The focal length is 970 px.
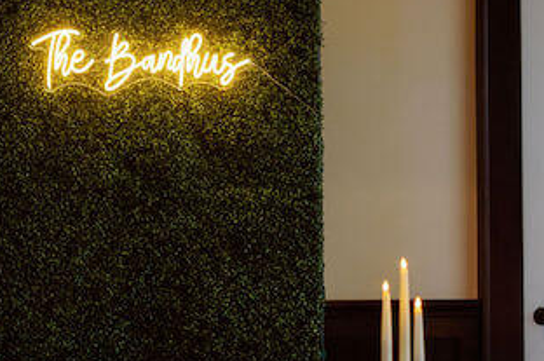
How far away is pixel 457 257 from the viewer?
5438 mm

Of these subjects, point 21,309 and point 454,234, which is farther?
point 454,234

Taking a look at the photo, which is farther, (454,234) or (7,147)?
(454,234)

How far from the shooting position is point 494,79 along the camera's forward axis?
5.40 metres

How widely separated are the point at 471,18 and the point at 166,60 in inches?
71.8

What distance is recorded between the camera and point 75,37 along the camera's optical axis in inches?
184

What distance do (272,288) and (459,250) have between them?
50.1 inches

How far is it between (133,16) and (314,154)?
1115 mm

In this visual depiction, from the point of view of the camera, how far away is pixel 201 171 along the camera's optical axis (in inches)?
185

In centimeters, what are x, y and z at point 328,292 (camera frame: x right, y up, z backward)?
(31, -61, -535)

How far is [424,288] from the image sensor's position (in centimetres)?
542

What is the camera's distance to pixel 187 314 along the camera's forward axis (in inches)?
183

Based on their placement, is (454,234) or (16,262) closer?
(16,262)

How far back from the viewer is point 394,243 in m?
5.39

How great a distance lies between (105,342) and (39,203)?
29.3 inches

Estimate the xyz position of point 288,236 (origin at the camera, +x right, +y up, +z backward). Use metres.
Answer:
(0.08, -0.27, -4.72)

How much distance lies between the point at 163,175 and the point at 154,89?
423 mm

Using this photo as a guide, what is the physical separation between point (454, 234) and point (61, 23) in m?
2.42

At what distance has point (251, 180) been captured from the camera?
4721 mm

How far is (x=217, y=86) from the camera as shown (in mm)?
4729

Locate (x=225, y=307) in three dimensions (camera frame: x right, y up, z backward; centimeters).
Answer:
(-22, -62, -466)
